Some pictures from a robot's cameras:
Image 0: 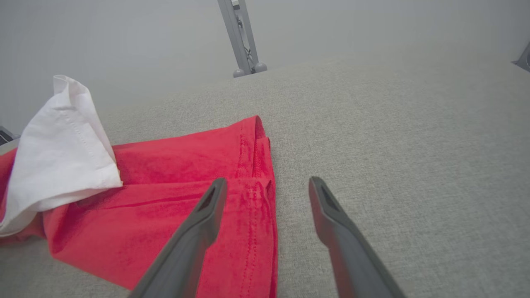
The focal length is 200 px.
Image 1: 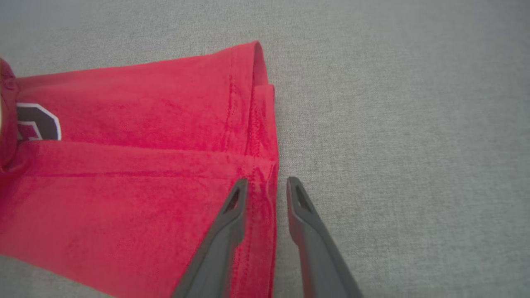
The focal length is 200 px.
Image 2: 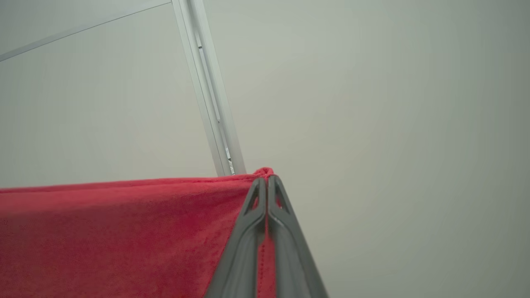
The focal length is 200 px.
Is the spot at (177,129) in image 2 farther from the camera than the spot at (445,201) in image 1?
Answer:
yes
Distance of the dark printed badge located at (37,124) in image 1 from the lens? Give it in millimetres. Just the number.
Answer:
123
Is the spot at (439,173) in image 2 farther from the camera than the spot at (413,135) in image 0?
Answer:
yes
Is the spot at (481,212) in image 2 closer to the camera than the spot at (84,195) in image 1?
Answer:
no
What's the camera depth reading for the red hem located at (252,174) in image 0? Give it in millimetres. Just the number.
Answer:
168
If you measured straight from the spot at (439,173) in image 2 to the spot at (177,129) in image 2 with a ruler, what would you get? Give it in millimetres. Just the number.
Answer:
662
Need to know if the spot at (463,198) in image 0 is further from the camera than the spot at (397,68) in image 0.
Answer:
no
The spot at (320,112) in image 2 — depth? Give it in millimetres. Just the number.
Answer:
487
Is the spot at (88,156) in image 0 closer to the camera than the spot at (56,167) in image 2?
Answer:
yes
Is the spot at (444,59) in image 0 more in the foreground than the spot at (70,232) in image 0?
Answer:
no
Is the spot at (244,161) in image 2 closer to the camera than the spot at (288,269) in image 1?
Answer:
no
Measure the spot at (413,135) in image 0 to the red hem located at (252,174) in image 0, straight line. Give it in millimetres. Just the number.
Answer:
149
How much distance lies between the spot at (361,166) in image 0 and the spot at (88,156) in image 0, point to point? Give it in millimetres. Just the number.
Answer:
240
